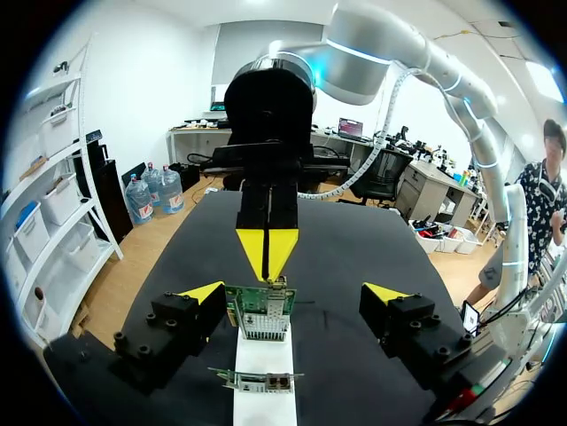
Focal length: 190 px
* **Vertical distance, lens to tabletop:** 286 millimetres
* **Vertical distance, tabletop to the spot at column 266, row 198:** 209 millimetres
